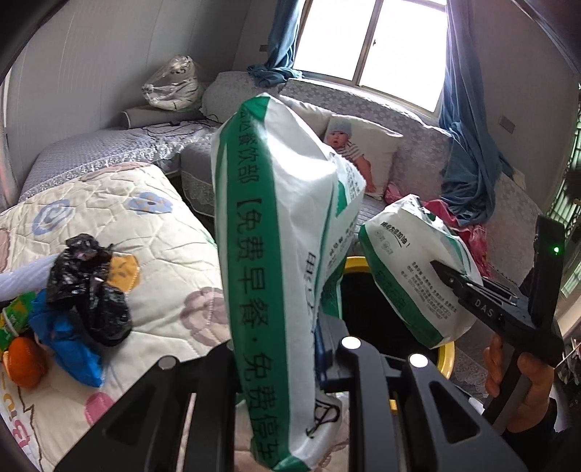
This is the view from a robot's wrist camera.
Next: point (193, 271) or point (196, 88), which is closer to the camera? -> point (193, 271)
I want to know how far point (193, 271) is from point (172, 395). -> 8.0 inches
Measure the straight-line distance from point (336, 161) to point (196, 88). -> 79.9 inches
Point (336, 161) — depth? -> 4.3 inches
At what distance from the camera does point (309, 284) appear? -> 3.0 inches
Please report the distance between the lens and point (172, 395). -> 2.0 inches
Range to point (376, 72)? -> 48.3 inches
